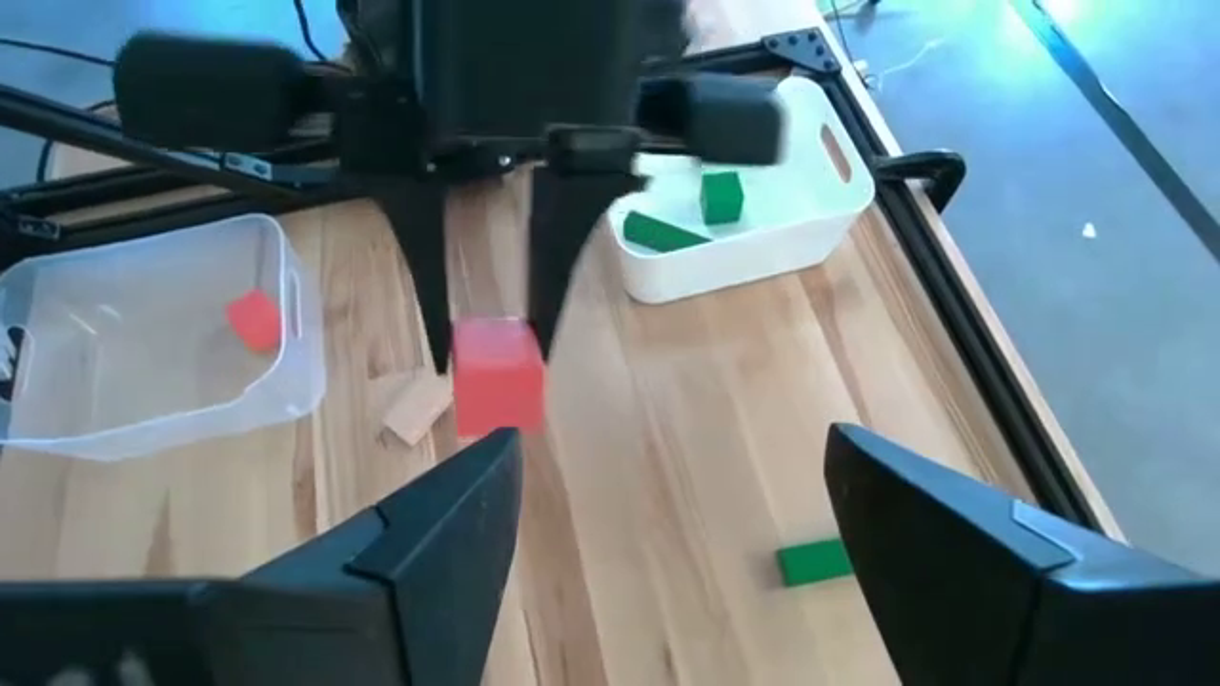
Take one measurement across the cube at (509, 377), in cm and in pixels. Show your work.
Actual span ≈ 3.0 cm
Edges: (454, 377), (544, 377)
Span in pixels = 544 - 454 = 90 px
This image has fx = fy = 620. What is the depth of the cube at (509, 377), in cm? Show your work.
Distance from the camera = focal length * actual span / span in pixels = 620 * 3.0 / 90 = 20.7 cm
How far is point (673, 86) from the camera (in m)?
0.20
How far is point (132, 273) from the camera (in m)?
0.52
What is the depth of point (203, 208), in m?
0.54
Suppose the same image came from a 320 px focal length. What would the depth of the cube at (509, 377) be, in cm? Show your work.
Distance from the camera = focal length * actual span / span in pixels = 320 * 3.0 / 90 = 10.7 cm
